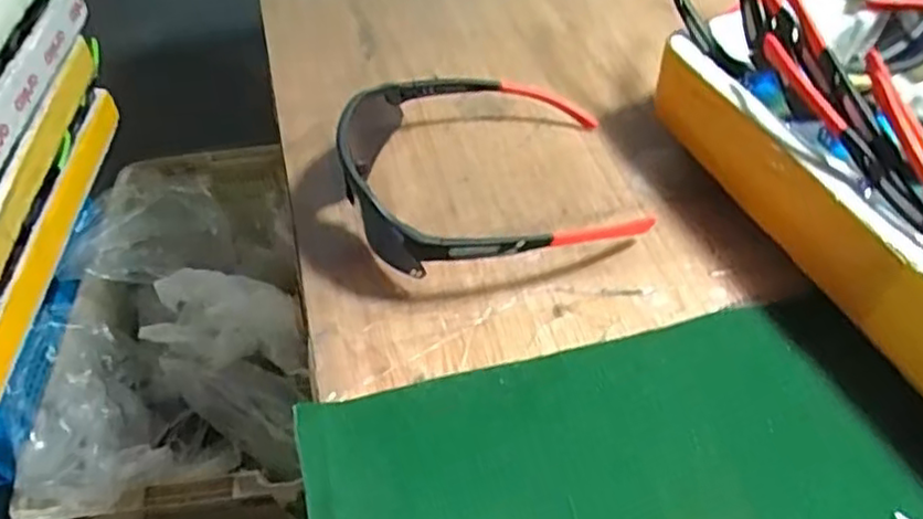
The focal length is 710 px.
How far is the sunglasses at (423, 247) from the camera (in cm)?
43.7
